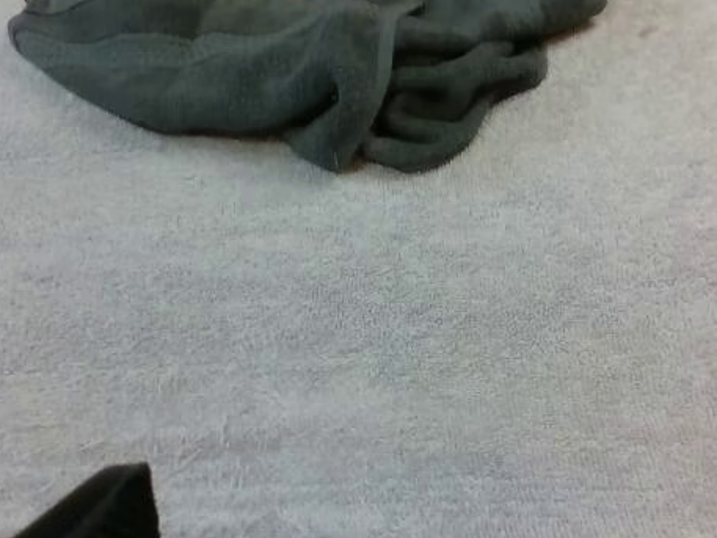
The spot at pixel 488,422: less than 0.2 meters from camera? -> No
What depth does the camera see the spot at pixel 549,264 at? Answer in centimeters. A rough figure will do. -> Approx. 45 centimeters
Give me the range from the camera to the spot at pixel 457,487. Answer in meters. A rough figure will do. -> Approx. 0.37 meters
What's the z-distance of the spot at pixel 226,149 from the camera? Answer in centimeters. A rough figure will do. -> Approx. 55 centimeters
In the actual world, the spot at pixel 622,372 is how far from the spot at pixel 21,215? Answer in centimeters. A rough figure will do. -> Approx. 33 centimeters
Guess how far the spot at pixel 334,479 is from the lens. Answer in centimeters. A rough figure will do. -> Approx. 38 centimeters
